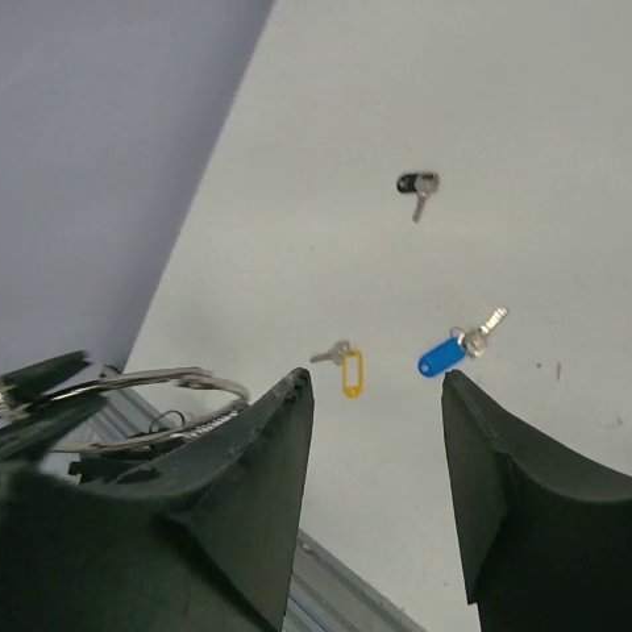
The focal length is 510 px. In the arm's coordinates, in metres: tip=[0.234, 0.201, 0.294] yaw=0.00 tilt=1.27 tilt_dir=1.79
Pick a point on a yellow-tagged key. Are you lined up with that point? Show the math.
Yellow-tagged key: pixel (352, 389)
Spot straight below the gripper: (601, 444)
Error right in the picture ≈ -0.228 m
Error up in the picture ≈ 0.065 m
Picture right, in the arm's axes = (cos(yaw), sin(yaw)) = (cos(0.00), sin(0.00)) = (1.000, 0.000)
Picture up, in the arm's axes = (-sin(yaw), cos(yaw)) = (0.000, 1.000)
Move = error right · picture right + error up · picture up = -0.228 · (1.000, 0.000) + 0.065 · (0.000, 1.000) = (-0.228, 0.065) m
Target = tip + move = (0.234, 0.201) + (-0.228, 0.065) = (0.006, 0.266) m
Distance to move = √((-0.228)² + 0.065²) = 0.237 m
Lined up (within 0.02 m)? 0.237 ≥ 0.02, so no
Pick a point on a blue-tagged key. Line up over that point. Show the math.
Blue-tagged key: pixel (443, 356)
Spot straight below the gripper: (601, 444)
Error right in the picture ≈ -0.123 m
Error up in the picture ≈ 0.083 m
Picture right, in the arm's axes = (cos(yaw), sin(yaw)) = (cos(0.00), sin(0.00)) = (1.000, 0.000)
Picture up, in the arm's axes = (-sin(yaw), cos(yaw)) = (0.000, 1.000)
Move = error right · picture right + error up · picture up = -0.123 · (1.000, 0.000) + 0.083 · (0.000, 1.000) = (-0.123, 0.083) m
Target = tip + move = (0.234, 0.201) + (-0.123, 0.083) = (0.111, 0.284) m
Distance to move = √((-0.123)² + 0.083²) = 0.148 m
Lined up before the move (within 0.02 m)? 0.148 ≥ 0.02, so no
